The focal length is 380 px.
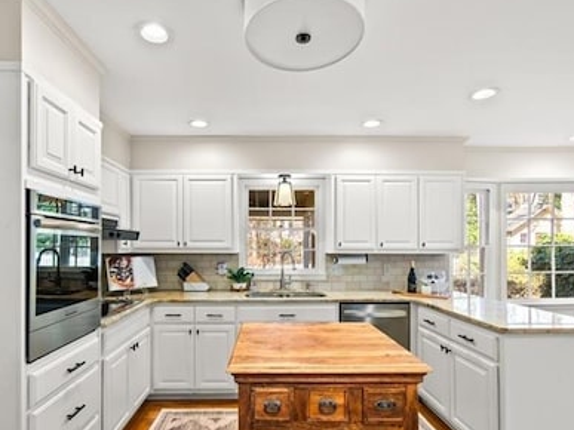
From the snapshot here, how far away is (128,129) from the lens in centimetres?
373

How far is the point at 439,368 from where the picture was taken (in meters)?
3.01

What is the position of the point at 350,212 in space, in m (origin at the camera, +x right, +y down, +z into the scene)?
(0.64, 0.00, 4.06)

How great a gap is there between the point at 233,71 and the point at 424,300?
2.48 metres

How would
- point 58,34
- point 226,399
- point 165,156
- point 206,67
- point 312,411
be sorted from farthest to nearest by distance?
point 165,156 → point 226,399 → point 206,67 → point 58,34 → point 312,411

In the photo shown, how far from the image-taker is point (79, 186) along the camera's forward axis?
2043 millimetres

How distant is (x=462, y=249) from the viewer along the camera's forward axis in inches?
160

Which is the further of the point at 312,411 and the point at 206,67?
the point at 206,67

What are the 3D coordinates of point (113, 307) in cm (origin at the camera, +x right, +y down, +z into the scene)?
(-130, 69, 272)

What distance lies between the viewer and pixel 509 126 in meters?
4.00

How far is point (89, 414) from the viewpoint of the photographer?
2030mm

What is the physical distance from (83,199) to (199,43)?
109 cm

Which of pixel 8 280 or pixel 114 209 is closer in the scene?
pixel 8 280

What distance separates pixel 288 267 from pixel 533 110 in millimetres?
2633

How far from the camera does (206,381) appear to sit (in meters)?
3.32

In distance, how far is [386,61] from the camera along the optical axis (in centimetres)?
255

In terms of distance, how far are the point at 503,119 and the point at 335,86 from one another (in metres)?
1.83

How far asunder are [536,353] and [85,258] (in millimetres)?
2611

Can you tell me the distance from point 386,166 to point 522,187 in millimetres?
1883

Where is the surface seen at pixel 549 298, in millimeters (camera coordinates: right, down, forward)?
(3091, 1020, 4733)

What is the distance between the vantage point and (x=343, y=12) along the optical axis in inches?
61.3

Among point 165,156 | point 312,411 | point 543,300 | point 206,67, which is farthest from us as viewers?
point 543,300

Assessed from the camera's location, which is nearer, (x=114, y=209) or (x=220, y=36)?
(x=220, y=36)
